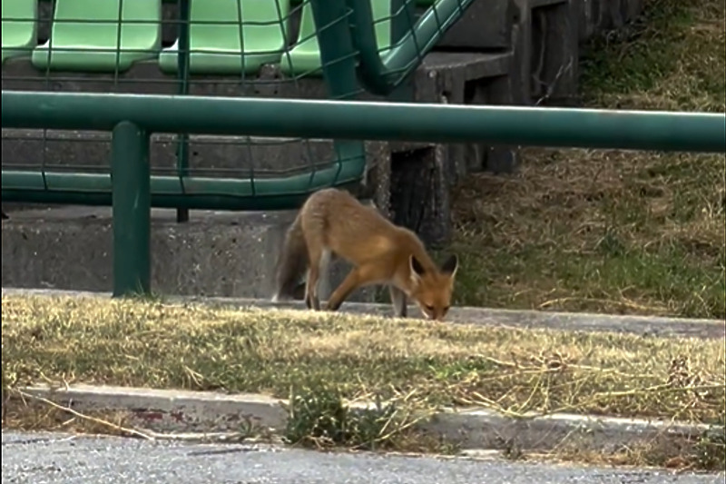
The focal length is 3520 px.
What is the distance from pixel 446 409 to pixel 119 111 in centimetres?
353

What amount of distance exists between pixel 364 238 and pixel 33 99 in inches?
193

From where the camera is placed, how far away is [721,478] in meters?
10.7

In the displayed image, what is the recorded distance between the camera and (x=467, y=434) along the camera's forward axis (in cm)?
1133

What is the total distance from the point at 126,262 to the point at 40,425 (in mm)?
4025

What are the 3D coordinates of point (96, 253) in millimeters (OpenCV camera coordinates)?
(-1571, 70, 20750)

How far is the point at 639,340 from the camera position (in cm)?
1359

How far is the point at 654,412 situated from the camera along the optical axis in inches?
449

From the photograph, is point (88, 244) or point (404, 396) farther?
point (88, 244)

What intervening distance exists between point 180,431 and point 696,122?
78.6 inches

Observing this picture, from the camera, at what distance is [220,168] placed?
21.4 metres

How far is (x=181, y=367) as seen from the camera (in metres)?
12.2

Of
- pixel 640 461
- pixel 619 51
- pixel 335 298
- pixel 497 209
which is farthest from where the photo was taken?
pixel 619 51

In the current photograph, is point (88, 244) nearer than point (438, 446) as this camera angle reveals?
No

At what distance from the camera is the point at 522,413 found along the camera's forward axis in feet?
37.3

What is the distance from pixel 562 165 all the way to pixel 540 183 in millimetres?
557

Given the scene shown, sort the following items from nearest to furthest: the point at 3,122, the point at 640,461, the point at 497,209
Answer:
the point at 640,461
the point at 3,122
the point at 497,209

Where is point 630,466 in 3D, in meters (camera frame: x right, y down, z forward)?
(0.84, 0.70, 11.02)

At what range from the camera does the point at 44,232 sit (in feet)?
68.7

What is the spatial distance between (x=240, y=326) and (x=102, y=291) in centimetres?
741

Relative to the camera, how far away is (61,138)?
21.6m

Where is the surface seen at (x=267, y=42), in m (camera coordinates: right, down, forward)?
(-0.58, -1.20, 21.19)

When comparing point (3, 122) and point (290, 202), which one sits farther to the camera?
point (290, 202)
